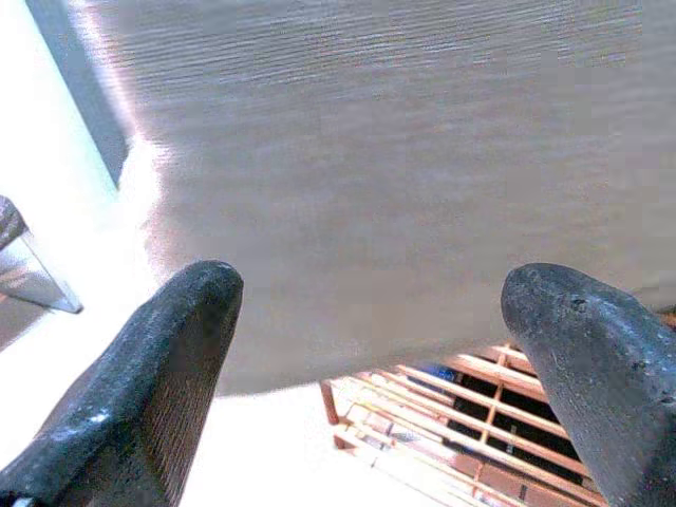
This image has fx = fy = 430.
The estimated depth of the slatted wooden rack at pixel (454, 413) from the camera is sixty-nine centimetres.
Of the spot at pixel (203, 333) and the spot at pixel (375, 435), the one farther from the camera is the spot at pixel (375, 435).
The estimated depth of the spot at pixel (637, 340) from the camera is six centimetres.
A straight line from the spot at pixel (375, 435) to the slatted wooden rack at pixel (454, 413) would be eighteen centimetres long.
